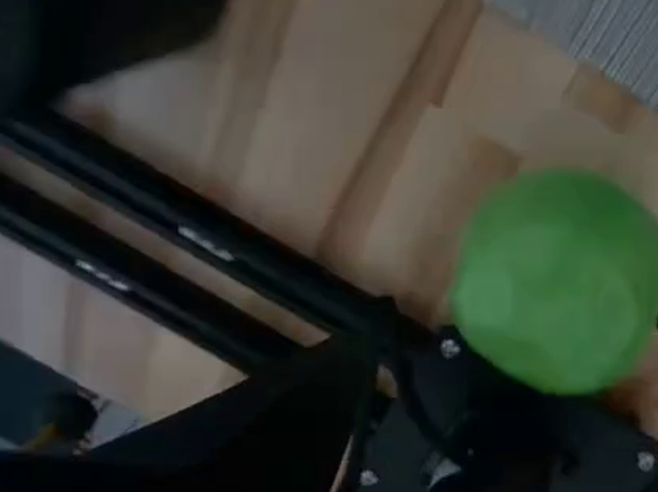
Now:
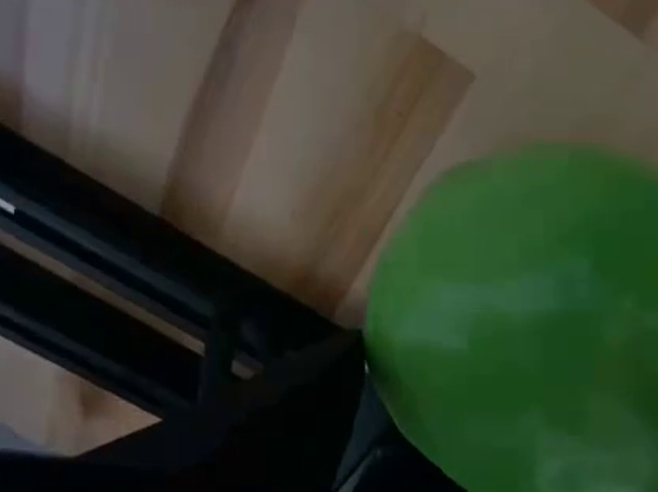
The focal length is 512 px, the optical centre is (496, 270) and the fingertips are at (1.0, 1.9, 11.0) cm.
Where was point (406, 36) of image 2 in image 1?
[480, 139]
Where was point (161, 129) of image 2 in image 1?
[318, 202]
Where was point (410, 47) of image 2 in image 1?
[482, 145]
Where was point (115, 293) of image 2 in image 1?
[281, 306]
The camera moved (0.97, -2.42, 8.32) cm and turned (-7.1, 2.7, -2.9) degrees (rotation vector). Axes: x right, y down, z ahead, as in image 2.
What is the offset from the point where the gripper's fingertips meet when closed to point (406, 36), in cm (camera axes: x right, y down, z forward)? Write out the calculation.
In image 1: (480, 139)
Lens distortion: small
Without the rotation = (480, 139) rotated by (7.1, -2.7, 2.9) degrees = (463, 67)
Disparity in x = 463 − 406 = 57 px
Pixels from centre = 463 − 496 = -33 px
Depth = (focal length × move right − pixels from centre × move ahead) / disparity = (512 × 0.97 − (-33) × 8.32) / 57 = (496.64 − (-274.56)) / 57 = 771.2 / 57 = 13.5 cm
Right of the camera = (x − centre x) × depth / focal length = (406 − 496) × 13.5 / 512 = -2.4 cm
Down from the camera = (y − centre y) × depth / focal length = (36 − 270) × 13.5 / 512 = -6.2 cm
From the fingertips = (right, down, depth) − fingertips = (-2.4, -6.2, 13.5) − (1.0, 1.9, 11.0) = (-3.4, -8.1, 2.5) cm
Between the fingers? no
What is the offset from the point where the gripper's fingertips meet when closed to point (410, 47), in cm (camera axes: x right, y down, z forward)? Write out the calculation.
In image 1: (482, 145)
Lens distortion: small
Without the rotation = (482, 145) rotated by (7.1, -2.7, 2.9) degrees = (465, 74)
Disparity in x = 465 − 410 = 55 px
Pixels from centre = 465 − 496 = -31 px
Depth = (focal length × move right − pixels from centre × move ahead) / disparity = (512 × 0.97 − (-31) × 8.32) / 55 = (496.64 − (-257.92)) / 55 = 754.56 / 55 = 13.7 cm
Right of the camera = (x − centre x) × depth / focal length = (410 − 496) × 13.7 / 512 = -2.3 cm
Down from the camera = (y − centre y) × depth / focal length = (47 − 270) × 13.7 / 512 = -6.0 cm
From the fingertips = (right, down, depth) − fingertips = (-2.3, -6.0, 13.7) − (1.0, 1.9, 11.0) = (-3.3, -7.9, 2.7) cm
Between the fingers? no
